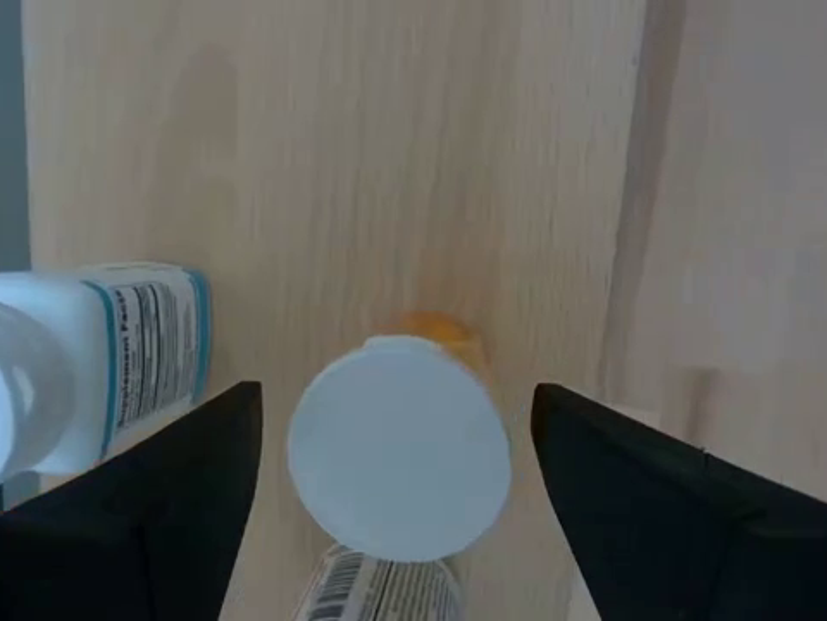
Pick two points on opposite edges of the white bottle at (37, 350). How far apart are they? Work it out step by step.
Physical size ≈ 4.3 cm
Opposite edges: (22, 273), (61, 473)
Size in pixels = √((61 − 22)² + (473 − 273)²) = 204 px
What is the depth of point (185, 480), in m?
0.067
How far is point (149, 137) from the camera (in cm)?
16.9
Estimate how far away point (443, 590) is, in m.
0.159
